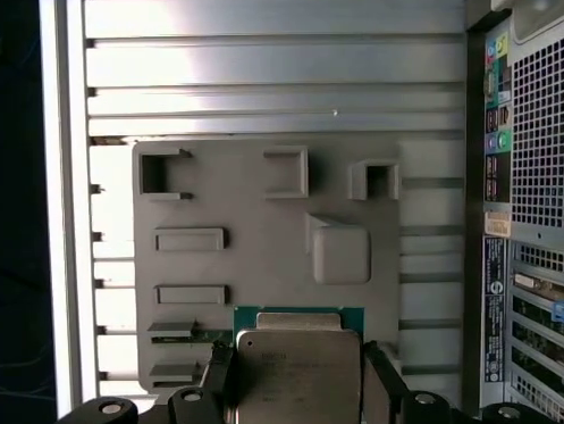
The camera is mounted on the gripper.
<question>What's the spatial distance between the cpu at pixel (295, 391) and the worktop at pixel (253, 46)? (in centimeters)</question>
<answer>29.1 centimeters</answer>
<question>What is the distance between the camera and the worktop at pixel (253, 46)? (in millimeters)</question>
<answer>364 millimeters</answer>
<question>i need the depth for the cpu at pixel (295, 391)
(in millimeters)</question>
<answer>150 millimeters</answer>
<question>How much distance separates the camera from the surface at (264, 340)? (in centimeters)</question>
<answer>14.9 centimeters</answer>
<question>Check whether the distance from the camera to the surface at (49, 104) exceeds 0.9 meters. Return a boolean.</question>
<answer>false</answer>
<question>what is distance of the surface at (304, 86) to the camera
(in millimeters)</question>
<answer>368 millimeters</answer>
